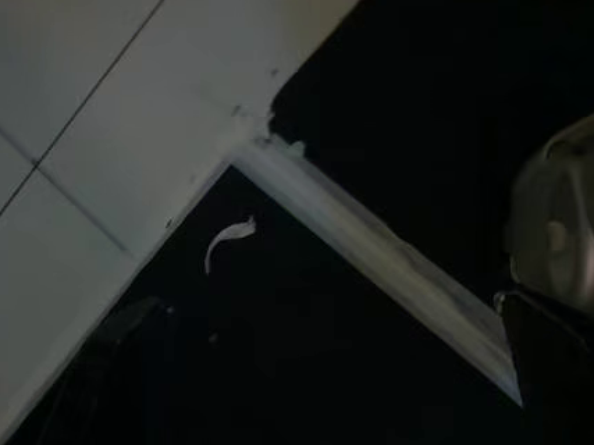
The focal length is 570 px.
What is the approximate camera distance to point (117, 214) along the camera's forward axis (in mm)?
707

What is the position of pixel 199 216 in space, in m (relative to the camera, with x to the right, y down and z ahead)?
(-0.118, -0.008, 0.680)

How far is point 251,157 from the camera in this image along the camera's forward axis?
66.8 cm

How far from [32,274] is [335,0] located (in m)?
0.51

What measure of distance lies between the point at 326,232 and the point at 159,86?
274 millimetres

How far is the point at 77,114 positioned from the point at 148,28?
0.468ft

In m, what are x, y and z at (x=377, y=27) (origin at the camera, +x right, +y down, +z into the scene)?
(0.089, -0.218, 0.635)

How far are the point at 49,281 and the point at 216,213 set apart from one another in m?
0.25

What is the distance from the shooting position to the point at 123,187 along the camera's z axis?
27.77 inches

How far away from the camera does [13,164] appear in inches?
28.97

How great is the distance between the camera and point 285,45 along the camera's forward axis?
0.66 meters

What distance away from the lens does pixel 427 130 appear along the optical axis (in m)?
0.62

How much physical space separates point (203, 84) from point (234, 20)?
84 mm

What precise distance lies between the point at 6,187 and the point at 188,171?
0.26 meters

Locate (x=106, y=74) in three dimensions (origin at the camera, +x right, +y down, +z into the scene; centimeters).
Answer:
(-24.1, -18.7, 70.8)

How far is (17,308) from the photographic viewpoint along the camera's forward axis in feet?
2.42

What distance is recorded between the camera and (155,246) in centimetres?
69.4

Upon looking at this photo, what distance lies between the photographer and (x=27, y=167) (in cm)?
73.2
